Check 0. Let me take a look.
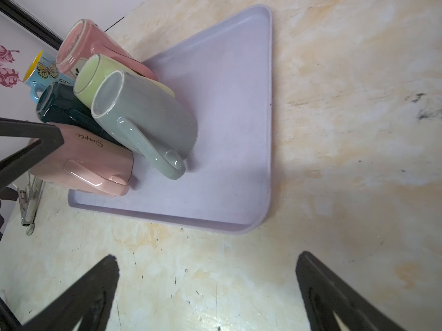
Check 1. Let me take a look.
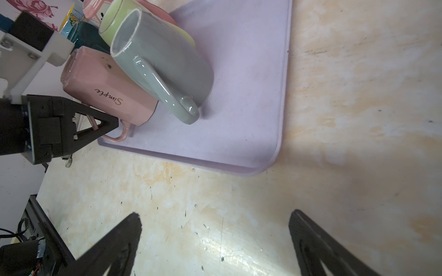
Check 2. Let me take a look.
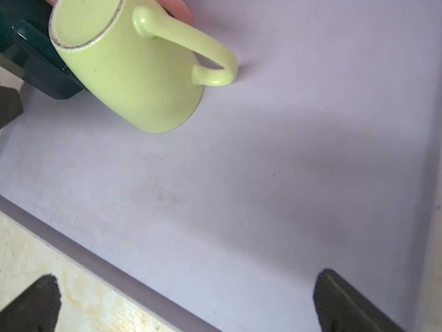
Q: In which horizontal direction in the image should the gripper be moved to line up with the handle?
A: left
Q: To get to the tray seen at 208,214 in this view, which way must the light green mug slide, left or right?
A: right
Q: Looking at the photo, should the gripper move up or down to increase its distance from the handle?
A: down
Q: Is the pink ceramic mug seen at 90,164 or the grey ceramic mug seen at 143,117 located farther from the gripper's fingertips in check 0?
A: the pink ceramic mug
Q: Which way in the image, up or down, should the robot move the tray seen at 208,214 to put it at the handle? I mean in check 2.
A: up
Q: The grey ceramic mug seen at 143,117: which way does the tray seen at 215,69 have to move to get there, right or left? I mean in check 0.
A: left
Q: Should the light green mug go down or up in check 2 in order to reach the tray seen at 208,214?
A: down
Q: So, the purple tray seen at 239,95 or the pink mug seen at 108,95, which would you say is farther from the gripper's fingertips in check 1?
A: the pink mug
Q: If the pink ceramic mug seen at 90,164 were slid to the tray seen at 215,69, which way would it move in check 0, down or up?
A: up
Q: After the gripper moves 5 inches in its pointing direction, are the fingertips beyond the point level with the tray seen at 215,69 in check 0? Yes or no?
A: no
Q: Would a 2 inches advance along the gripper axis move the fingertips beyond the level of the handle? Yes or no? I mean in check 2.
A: no
